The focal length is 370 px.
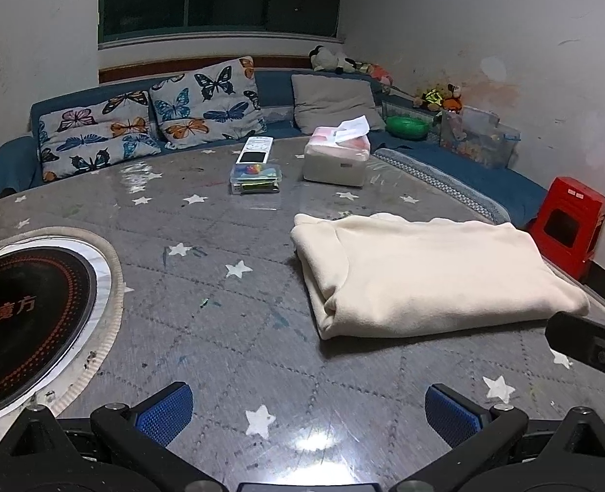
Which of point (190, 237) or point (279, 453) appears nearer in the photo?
point (279, 453)

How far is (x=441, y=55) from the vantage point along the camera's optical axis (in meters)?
2.134

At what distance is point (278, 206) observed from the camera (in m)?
0.427

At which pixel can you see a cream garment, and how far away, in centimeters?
(433, 274), 28.2 centimeters

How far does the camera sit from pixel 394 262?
11.58 inches

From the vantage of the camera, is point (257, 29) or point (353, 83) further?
point (257, 29)

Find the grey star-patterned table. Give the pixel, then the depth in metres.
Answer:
[220, 306], 0.270 metres

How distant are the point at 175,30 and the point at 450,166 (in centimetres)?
218.7

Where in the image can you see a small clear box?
[255, 172]

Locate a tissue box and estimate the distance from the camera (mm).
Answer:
(337, 156), 483 mm

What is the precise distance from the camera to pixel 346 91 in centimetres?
228.1

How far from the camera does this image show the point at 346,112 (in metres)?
2.254

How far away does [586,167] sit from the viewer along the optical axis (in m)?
1.466

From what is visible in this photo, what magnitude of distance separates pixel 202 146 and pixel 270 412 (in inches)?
68.65

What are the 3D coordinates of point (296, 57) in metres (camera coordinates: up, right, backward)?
(1.427, -0.051, -2.465)

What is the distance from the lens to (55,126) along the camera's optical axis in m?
1.473

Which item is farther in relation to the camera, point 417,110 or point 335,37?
point 335,37

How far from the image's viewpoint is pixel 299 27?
9.210 feet

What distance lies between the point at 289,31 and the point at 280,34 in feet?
0.749

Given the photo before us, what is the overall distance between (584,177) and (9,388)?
221.8 centimetres

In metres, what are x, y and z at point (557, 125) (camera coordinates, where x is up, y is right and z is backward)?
(0.730, 1.391, -1.570)
